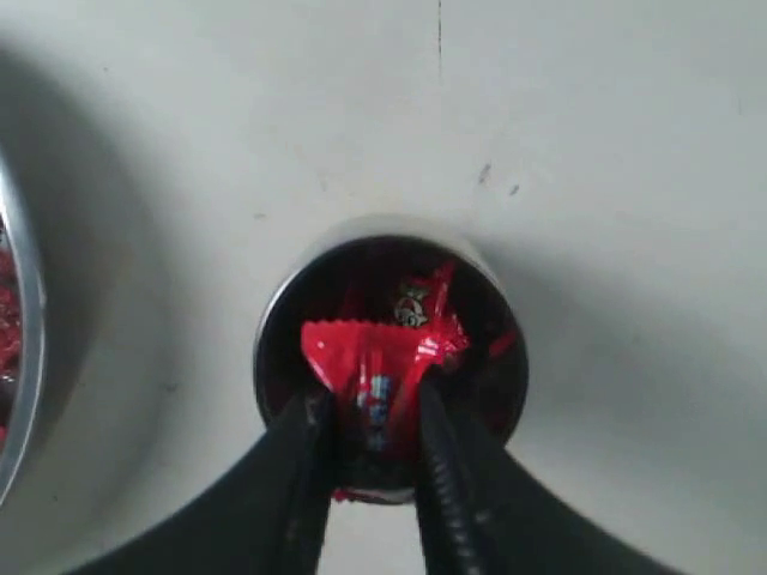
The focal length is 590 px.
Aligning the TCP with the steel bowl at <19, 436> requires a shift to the left.
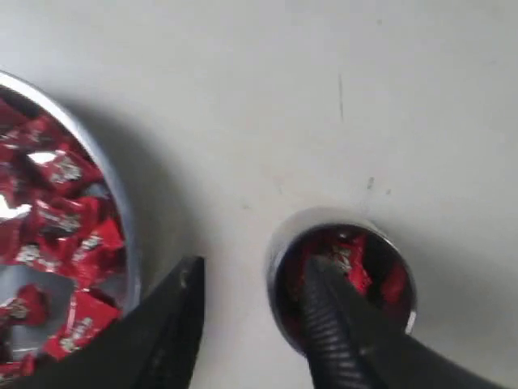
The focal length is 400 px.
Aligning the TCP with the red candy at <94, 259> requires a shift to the left.
